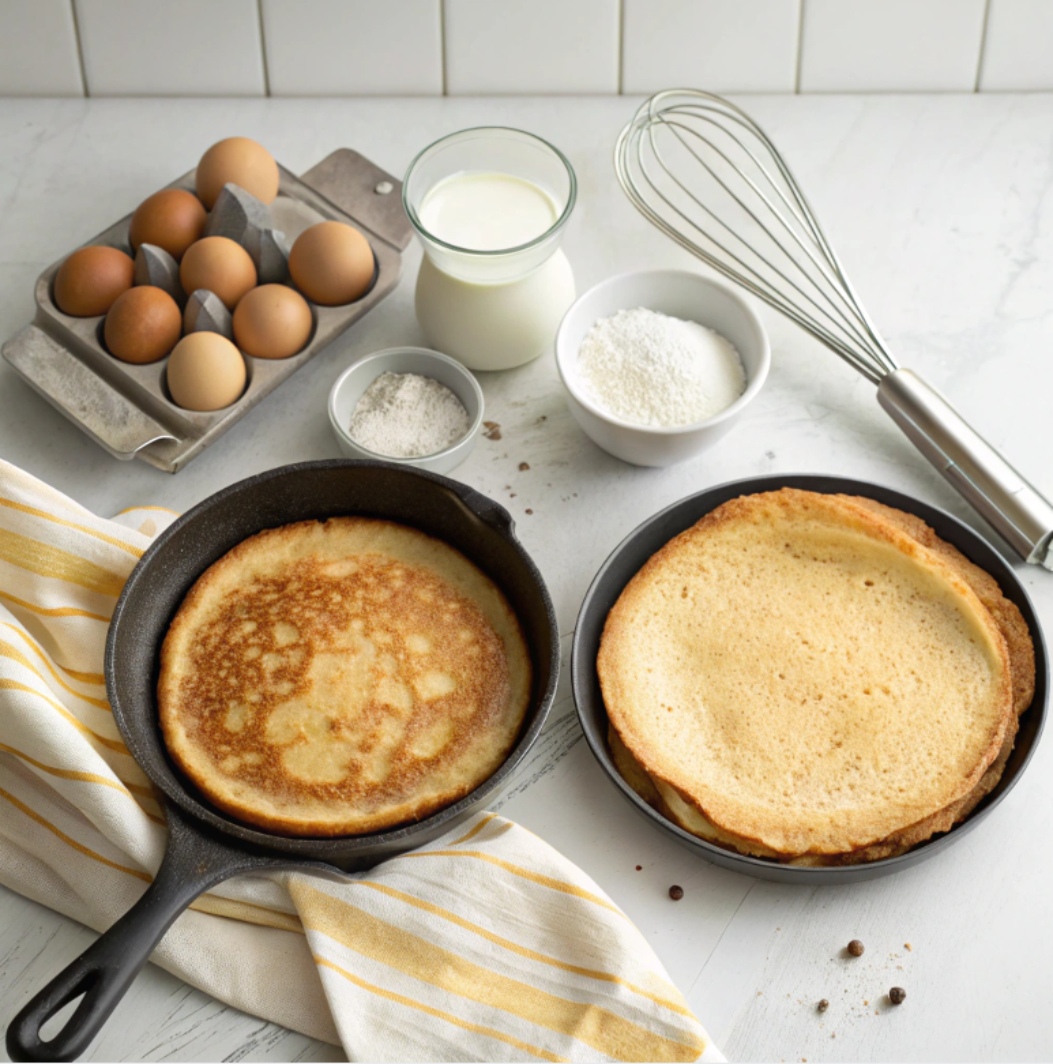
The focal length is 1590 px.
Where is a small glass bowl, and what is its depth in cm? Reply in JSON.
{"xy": [406, 365], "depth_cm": 84.5}
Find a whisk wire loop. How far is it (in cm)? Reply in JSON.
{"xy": [758, 205], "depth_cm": 93.5}
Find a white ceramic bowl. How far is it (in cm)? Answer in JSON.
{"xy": [670, 303], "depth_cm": 84.3}
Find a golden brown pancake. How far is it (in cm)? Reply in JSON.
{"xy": [798, 655], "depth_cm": 72.8}
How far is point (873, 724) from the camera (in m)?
0.71
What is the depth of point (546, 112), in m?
0.99
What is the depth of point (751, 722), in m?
0.71
